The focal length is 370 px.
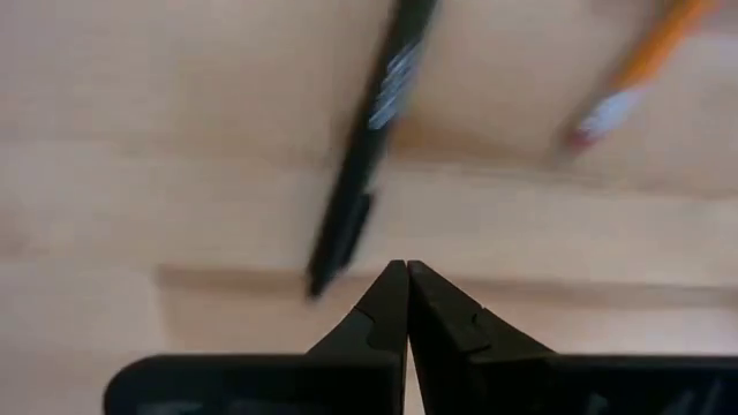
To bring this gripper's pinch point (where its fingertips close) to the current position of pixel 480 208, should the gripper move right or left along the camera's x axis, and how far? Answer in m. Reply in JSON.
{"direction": "right", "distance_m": 0.023}

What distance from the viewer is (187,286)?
0.13 m

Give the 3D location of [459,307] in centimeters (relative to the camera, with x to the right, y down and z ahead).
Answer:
(1.6, 1.9, 7.4)

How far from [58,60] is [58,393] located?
132 millimetres

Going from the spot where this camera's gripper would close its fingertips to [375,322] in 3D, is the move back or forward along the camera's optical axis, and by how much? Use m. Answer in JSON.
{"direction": "back", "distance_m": 0.042}

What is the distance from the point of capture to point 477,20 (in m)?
0.09

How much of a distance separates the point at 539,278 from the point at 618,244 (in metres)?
0.03

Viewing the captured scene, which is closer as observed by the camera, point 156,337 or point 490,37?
point 490,37

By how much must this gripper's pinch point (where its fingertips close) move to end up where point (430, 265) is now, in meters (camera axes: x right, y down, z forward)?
(0.008, 0.001, 0.021)

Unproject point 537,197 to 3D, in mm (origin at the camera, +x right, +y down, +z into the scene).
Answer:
(52, -4, 121)

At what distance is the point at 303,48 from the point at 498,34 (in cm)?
5.0

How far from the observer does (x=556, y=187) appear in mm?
119

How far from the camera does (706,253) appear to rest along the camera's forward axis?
139 mm

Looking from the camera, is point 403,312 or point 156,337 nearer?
point 403,312

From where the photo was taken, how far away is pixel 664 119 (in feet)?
0.36

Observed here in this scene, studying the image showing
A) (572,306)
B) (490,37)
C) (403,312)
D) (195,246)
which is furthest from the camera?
(572,306)

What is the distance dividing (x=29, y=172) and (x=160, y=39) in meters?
0.06

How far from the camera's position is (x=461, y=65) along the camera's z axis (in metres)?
0.10

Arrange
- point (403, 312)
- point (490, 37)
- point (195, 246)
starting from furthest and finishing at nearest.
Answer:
point (195, 246) → point (490, 37) → point (403, 312)

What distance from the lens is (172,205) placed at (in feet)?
0.36

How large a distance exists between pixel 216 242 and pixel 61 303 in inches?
2.37

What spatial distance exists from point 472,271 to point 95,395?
6.18 inches

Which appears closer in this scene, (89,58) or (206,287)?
(89,58)

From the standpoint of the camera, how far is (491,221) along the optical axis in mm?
124

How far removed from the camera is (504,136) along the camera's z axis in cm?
10.9

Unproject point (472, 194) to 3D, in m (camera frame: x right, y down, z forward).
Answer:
(0.030, -0.005, 0.118)

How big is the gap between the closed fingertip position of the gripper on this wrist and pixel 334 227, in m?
0.03
